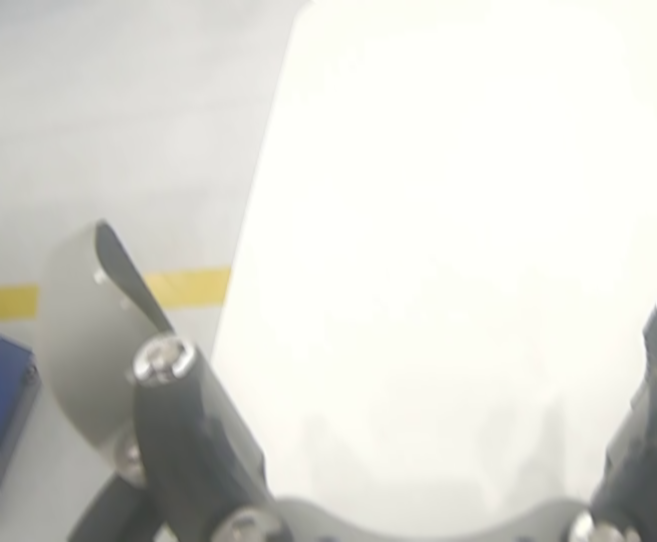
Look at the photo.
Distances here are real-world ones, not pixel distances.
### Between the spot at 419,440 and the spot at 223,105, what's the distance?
162.5 cm

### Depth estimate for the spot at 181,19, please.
207.7 cm

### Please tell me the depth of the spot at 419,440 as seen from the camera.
26.4 cm

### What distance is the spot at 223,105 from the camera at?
169.4 cm

